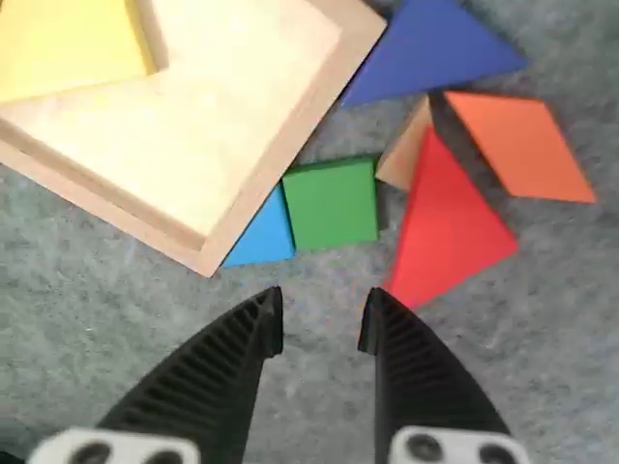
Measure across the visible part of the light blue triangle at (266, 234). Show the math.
Real size ≈ 2.3 cm
Edges: (249, 223), (294, 254)
Size in the image = √((294 - 249)² + (254 - 223)²) = 55 px
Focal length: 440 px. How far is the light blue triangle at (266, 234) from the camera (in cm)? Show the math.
Distance from the camera = focal length · real size / size in the image = 440 · 2.3 / 55 = 18.4 cm
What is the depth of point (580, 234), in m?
0.189
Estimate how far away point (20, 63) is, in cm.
15.5
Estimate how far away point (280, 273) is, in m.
0.204
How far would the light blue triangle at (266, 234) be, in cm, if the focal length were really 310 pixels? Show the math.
Distance from the camera = focal length · real size / size in the image = 310 · 2.3 / 55 = 13.0 cm
